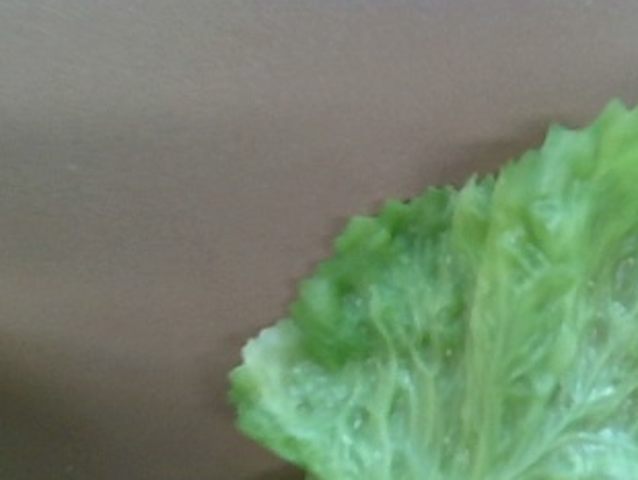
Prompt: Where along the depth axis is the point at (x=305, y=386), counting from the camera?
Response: 16.6 cm.

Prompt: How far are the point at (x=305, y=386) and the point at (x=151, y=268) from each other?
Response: 4.2 cm.

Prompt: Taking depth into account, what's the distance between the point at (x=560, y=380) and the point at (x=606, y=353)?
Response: 1.1 cm.

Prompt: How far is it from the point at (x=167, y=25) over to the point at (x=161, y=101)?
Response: 1.5 cm.

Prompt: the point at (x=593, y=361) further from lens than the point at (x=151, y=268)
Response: No.

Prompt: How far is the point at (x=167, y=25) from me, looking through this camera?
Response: 16.4 cm.

